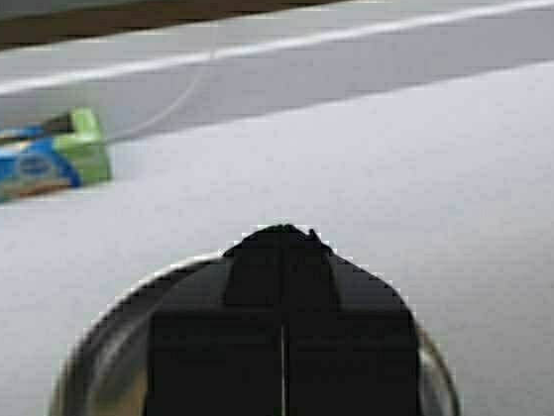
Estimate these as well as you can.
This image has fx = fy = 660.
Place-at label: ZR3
(1) I want to know how far the point at column 45, row 142 is from the camera.
Solution: 65.7 cm
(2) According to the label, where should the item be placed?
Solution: The item should be placed at ZR3.
(3) I'd like to know which is nearer the camera: the bowl @ column 92, row 361 or the point at column 326, row 238.
Solution: the bowl @ column 92, row 361
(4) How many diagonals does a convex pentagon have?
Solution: A convex pentagon has five diagonals.
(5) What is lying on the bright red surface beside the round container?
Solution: The surface is white or pale grey, not red; a green and blue package lies on it.
(6) Please report the distance between the lens and the point at column 33, row 170.
Solution: 66.8 cm
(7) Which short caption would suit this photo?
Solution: A black gripper hovers over a round, shiny container on a pale surface, with a colourful package nearby.
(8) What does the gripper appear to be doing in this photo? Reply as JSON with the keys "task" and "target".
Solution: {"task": "reaching over or into a round container", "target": "round metallic-looking container"}
